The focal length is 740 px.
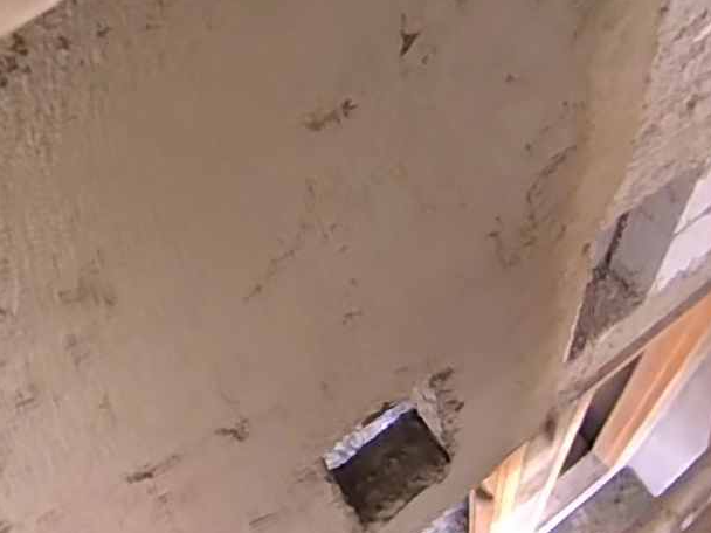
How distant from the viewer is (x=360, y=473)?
108.6cm

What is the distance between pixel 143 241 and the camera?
341 millimetres

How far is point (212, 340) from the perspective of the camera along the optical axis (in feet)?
1.430

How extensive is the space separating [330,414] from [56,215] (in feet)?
1.186

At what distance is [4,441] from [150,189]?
0.162 meters

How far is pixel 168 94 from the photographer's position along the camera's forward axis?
28.9cm

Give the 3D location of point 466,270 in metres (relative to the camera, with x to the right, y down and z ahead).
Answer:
(0.090, 0.003, 0.588)

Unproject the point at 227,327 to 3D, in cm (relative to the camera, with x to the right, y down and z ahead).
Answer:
(-7.2, 3.5, 43.6)

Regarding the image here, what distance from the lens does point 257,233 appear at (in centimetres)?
38.5

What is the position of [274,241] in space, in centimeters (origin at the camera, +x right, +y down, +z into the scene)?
(-4.1, -1.3, 39.9)

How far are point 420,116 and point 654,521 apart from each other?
1328 millimetres

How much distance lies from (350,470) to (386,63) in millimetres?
836

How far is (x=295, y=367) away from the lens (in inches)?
20.50

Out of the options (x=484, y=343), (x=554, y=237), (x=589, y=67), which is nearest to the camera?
(x=589, y=67)

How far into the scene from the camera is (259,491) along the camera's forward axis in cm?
66.6

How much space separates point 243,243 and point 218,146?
7.4cm

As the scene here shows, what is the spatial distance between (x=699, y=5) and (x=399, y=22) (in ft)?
1.035

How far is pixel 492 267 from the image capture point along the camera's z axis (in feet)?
1.985

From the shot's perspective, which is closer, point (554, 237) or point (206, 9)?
point (206, 9)

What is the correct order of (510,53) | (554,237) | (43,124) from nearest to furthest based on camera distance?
(43,124) < (510,53) < (554,237)

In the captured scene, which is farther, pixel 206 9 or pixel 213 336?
pixel 213 336

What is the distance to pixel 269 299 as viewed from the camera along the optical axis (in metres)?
0.439

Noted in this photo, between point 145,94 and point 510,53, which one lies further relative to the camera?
point 510,53
